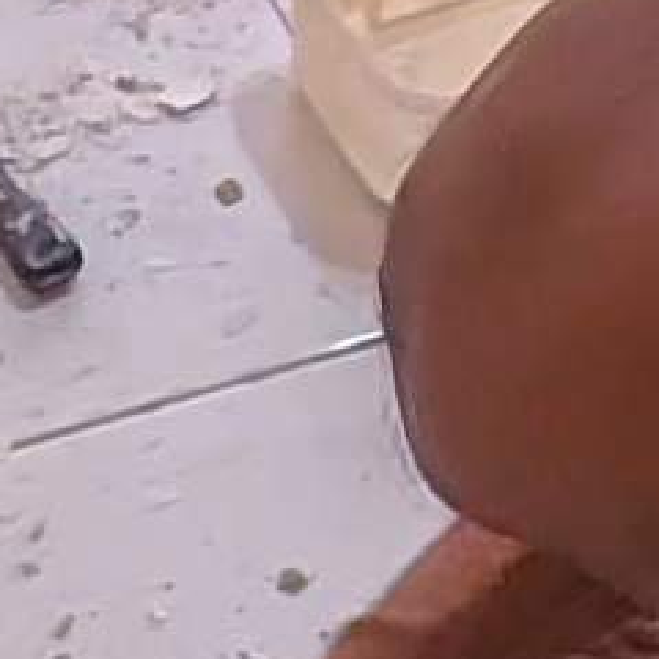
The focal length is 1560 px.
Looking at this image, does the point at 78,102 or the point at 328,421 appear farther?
the point at 78,102

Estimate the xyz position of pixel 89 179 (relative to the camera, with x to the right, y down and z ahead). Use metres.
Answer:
(-0.115, -0.071, 0.738)

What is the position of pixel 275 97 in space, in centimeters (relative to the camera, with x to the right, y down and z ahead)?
(-2.7, -11.8, 78.6)

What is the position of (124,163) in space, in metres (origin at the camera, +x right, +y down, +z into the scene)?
(-0.099, -0.080, 0.749)

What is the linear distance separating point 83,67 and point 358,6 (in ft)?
0.474

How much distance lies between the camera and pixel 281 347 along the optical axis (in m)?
0.690

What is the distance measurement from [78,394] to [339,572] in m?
0.135

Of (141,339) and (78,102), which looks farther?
(78,102)

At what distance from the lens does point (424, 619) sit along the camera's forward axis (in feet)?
1.411

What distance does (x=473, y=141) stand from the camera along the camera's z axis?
254mm

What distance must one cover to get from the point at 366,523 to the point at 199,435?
0.261 feet

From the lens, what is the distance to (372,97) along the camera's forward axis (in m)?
0.677

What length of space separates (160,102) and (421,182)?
53.0 centimetres

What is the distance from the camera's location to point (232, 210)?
732 mm

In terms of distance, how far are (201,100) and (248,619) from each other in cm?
28.3

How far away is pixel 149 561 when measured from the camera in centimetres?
62.0

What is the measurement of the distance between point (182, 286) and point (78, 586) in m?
0.156

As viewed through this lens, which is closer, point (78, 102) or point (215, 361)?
point (215, 361)

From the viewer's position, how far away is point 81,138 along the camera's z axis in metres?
0.754

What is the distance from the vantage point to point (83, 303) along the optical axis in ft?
2.282

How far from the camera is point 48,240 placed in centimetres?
67.5
